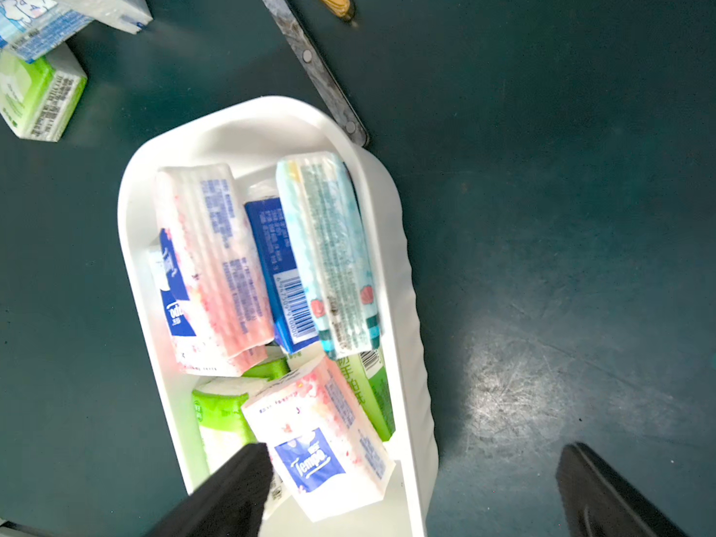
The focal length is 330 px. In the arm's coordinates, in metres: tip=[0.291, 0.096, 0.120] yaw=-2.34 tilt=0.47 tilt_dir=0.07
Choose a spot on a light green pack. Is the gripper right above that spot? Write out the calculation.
Light green pack: at (34, 92)
Where the gripper would land: (479, 342)
Gap right in the picture ~ -0.349 m
Gap up in the picture ~ 0.159 m
Picture right, in the arm's axes = (cos(yaw), sin(yaw)) = (cos(-2.34), sin(-2.34)) = (-0.696, -0.718)
Picture up, in the arm's axes = (-sin(yaw), cos(yaw)) = (0.718, -0.696)
Move = gap right * picture right + gap up * picture up = -0.349 * (-0.696, -0.718) + 0.159 * (0.718, -0.696) = (0.357, 0.140) m
Goal = tip + move = (0.291, 0.096) + (0.357, 0.140) = (0.648, 0.236) m
Length of the move = sqrt(0.357**2 + 0.140**2) = 0.383 m
Lined up (within 0.02 m)? 0.383 >= 0.02, so no
